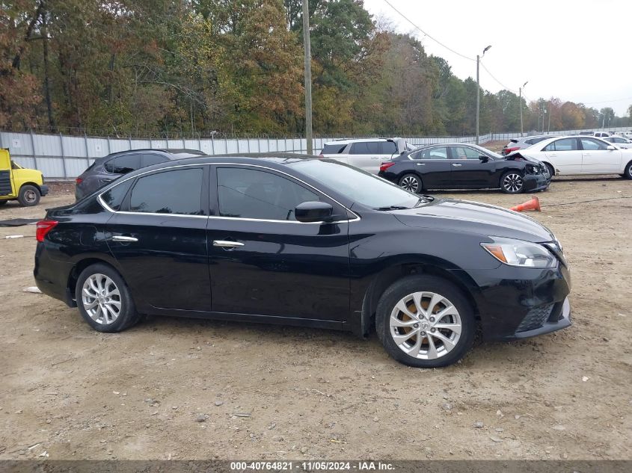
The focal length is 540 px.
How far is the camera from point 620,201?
43.1ft

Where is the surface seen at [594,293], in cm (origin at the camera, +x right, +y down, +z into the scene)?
(294, 60, 570)

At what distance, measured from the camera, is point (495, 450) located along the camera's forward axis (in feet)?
9.91

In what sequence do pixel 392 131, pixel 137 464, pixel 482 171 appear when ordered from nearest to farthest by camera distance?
pixel 137 464 → pixel 482 171 → pixel 392 131

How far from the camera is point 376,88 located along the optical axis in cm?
7000

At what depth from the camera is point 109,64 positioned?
1399 inches

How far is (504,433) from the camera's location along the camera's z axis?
10.5 feet

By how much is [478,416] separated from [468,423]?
109 mm

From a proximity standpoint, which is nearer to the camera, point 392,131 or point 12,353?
point 12,353

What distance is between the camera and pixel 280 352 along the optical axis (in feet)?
14.8

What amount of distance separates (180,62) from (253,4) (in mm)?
9092

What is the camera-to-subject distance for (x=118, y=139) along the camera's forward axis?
29359 mm

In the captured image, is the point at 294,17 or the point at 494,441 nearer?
the point at 494,441

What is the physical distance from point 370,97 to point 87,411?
215 feet

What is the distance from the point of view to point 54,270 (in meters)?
5.33

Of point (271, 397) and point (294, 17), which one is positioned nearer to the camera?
point (271, 397)

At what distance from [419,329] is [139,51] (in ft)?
125

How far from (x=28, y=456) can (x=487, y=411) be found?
2805 millimetres

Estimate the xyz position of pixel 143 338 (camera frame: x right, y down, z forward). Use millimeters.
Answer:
(-1593, 949, 4988)

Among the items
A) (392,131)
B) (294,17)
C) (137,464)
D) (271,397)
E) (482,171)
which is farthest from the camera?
(392,131)

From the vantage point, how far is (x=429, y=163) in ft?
50.7

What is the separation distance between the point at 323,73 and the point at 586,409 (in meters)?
54.9

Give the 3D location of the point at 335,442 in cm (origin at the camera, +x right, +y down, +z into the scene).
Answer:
(11, 121, 317)
